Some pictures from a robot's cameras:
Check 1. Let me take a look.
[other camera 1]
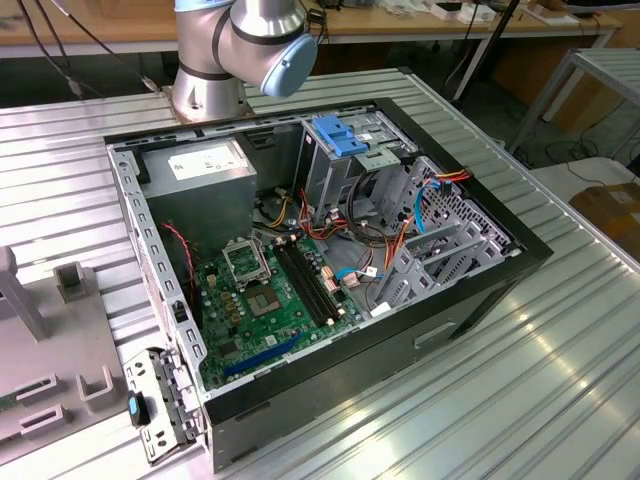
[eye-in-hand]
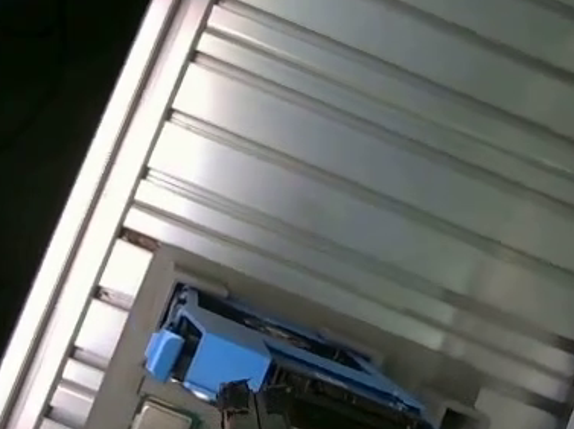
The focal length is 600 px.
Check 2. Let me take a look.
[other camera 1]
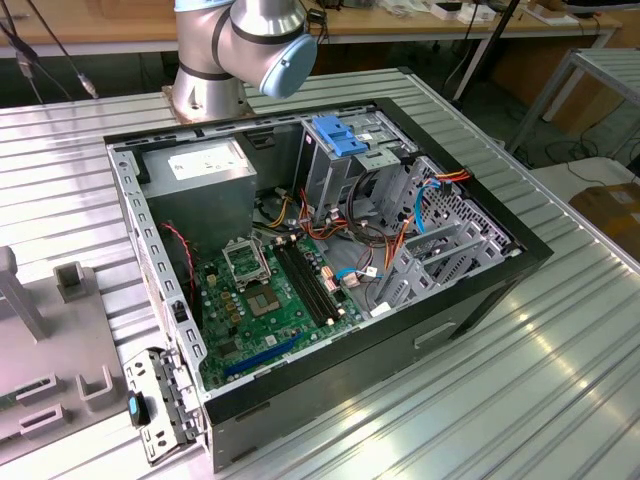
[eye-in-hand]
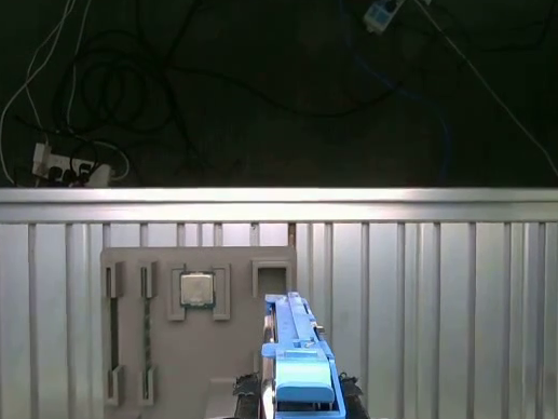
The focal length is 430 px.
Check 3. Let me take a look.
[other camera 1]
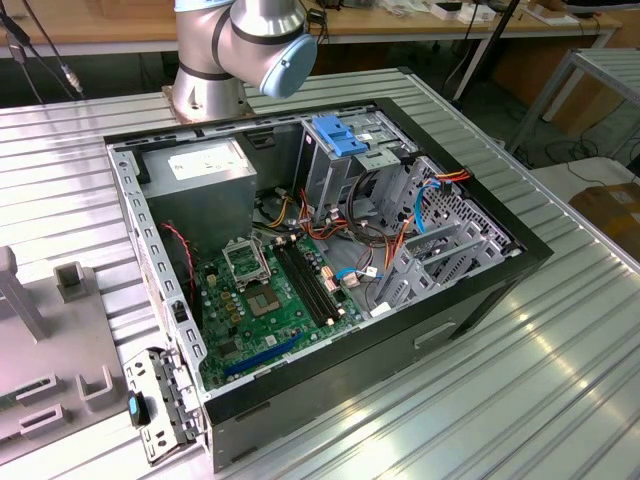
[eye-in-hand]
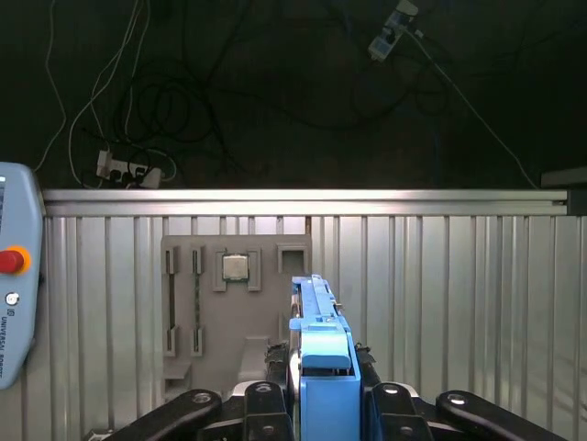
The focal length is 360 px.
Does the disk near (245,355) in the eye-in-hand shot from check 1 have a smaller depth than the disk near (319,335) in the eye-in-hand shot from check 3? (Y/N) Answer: N
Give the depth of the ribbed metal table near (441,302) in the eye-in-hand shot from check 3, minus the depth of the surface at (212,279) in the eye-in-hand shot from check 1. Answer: 15.9cm
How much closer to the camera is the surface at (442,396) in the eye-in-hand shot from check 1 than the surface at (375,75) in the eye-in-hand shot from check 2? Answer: 96.0cm
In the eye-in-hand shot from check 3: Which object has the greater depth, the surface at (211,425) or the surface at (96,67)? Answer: the surface at (96,67)
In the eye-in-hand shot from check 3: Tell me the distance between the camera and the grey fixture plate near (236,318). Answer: 49.7cm
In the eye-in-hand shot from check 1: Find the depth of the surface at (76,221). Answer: 35.8cm
